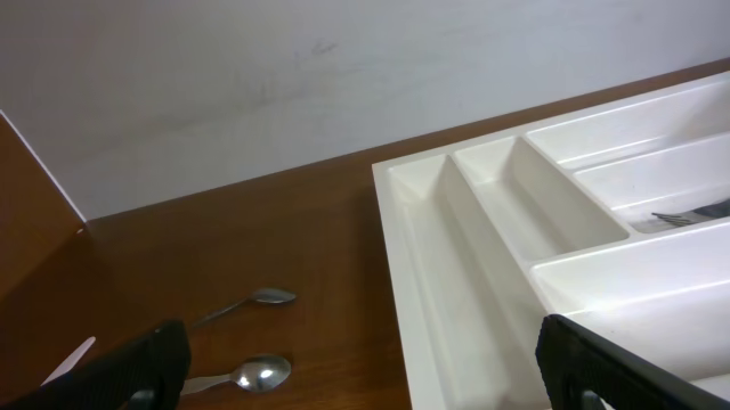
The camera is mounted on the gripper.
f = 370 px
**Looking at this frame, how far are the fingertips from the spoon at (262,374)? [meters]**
Distance is 0.223 meters.

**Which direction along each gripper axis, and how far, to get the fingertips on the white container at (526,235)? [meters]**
Move 0.155 meters right, 0.111 meters down and 0.239 meters forward.

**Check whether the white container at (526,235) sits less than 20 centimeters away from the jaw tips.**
No.

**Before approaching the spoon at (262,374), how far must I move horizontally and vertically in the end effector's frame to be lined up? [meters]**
Aligning the claw with the spoon at (262,374) in the gripper frame takes 0.079 meters left and 0.167 meters down.

